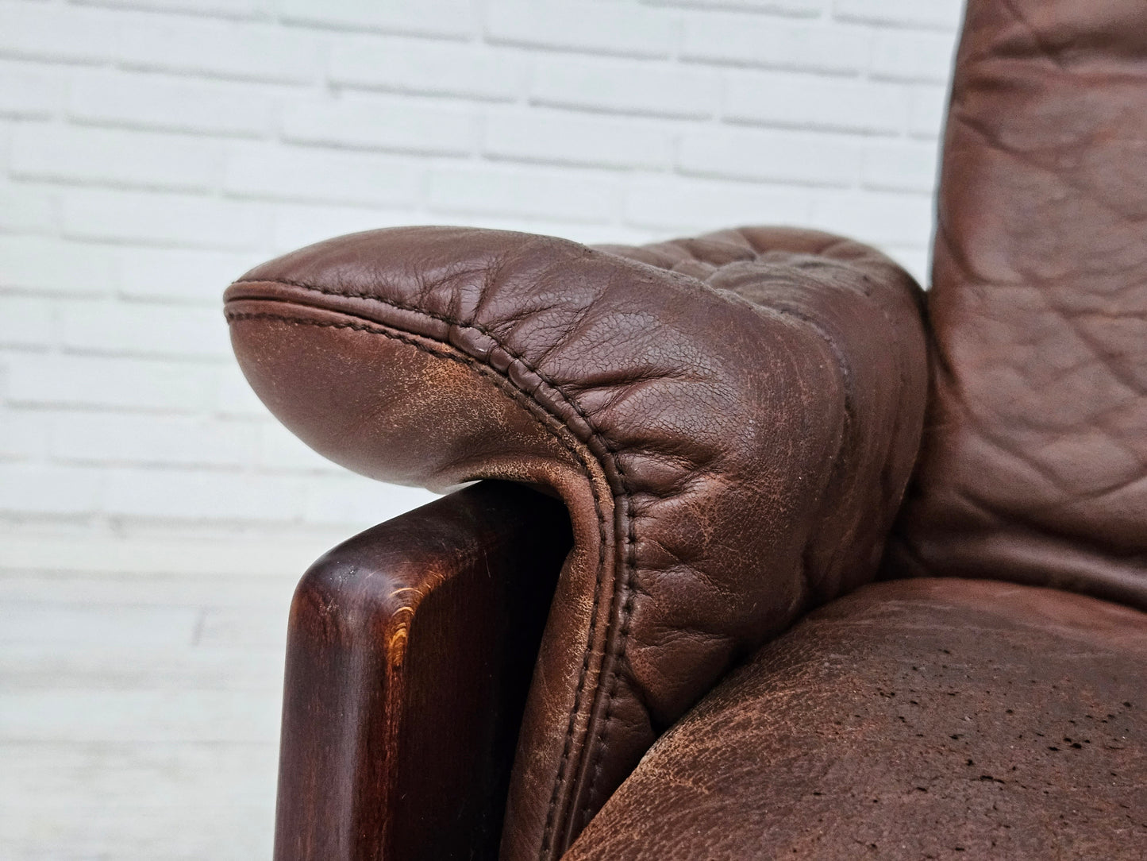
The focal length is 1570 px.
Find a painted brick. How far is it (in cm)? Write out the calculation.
Pixel: (219, 48)
Opposite edges: (121, 36), (320, 59)
Size in the image = sqrt((320 - 121)^2 + (59 - 36)^2) = 200 px
Actual size ≈ 22.0 cm
Depth = focal length * actual size / size in the image = 1570 * 22.0 / 200 = 172.7 cm
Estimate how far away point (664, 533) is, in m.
0.868
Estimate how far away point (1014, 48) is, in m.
1.075
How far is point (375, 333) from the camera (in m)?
0.874
